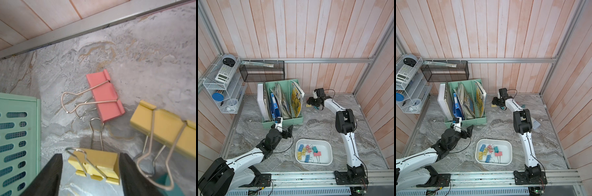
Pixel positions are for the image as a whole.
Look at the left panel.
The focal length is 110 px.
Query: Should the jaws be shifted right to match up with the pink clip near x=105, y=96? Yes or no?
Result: yes
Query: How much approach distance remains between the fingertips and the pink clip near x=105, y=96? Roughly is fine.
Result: 4 cm
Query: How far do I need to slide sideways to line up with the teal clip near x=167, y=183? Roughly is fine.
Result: right: 6 cm
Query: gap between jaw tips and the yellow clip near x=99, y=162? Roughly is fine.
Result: 1 cm
